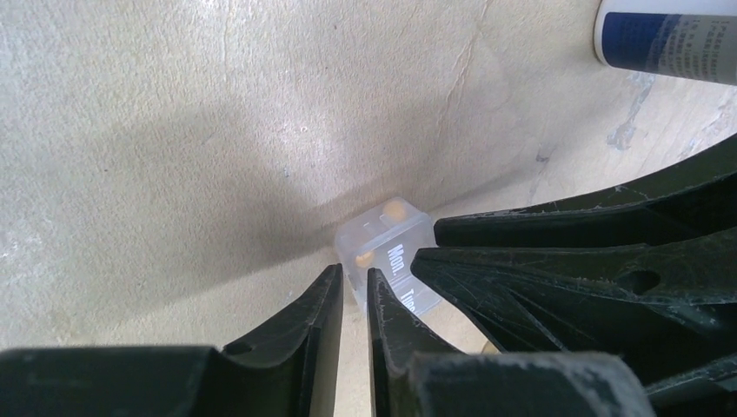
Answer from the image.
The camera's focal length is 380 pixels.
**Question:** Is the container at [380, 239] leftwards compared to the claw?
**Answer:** no

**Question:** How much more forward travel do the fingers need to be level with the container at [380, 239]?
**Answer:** about 0.014 meters

